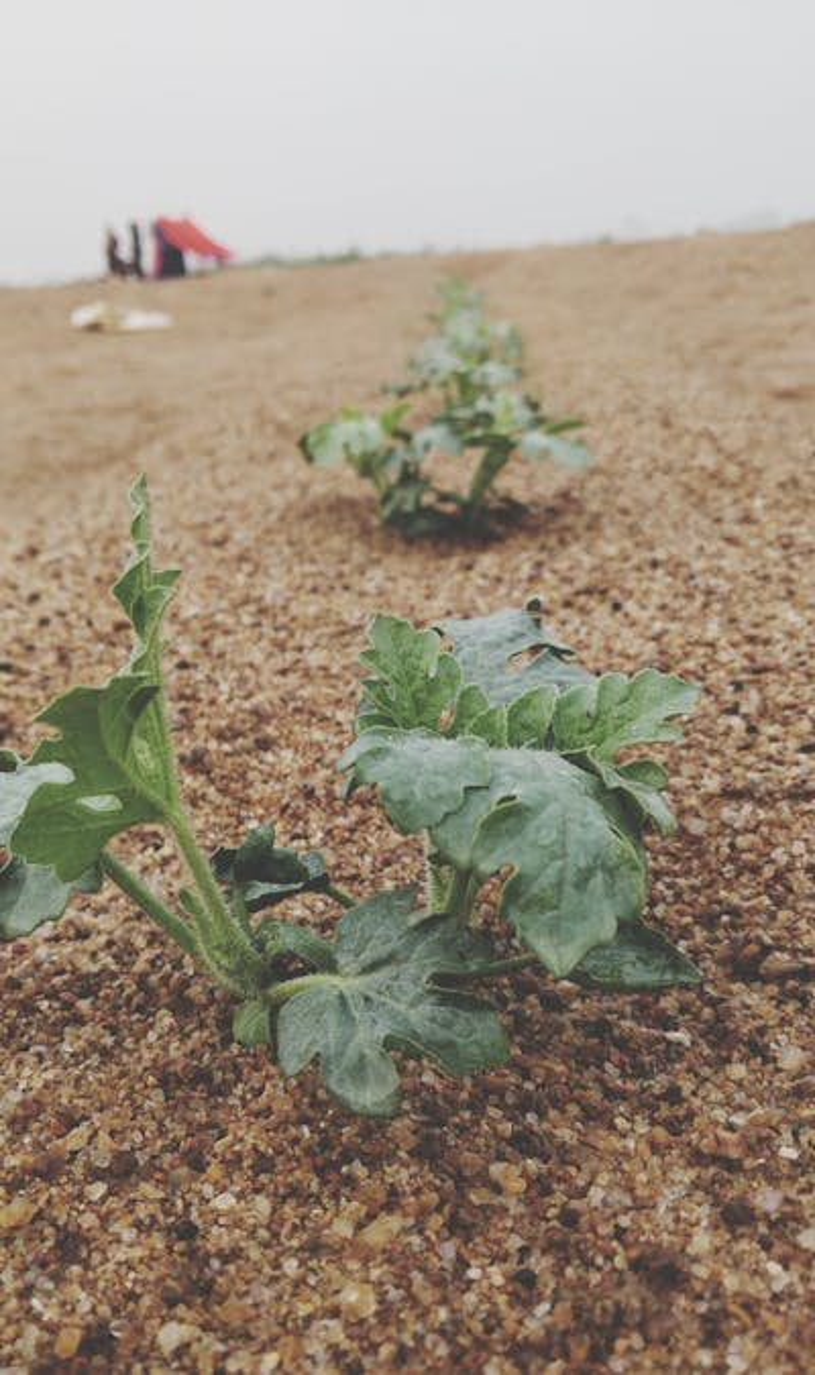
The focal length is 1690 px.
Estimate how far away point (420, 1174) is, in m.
0.35
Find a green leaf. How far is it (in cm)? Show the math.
Position in the image: (390, 1005)
Opposite edges: (286, 1074), (475, 936)
Size in the image = sqrt((475 - 286)**2 + (1074 - 936)**2) = 234 px
Actual size ~ 4.9 cm
Depth = focal length * actual size / size in the image = 1690 * 4.9 / 234 = 35.4 cm
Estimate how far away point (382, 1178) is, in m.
0.35
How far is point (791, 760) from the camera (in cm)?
44.8
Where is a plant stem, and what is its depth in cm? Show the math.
Position in the image: (219, 919)
Opposite edges: (174, 811), (247, 991)
Size in the image = sqrt((247 - 174)**2 + (991 - 811)**2) = 194 px
Actual size ~ 4.3 cm
Depth = focal length * actual size / size in the image = 1690 * 4.3 / 194 = 37.5 cm
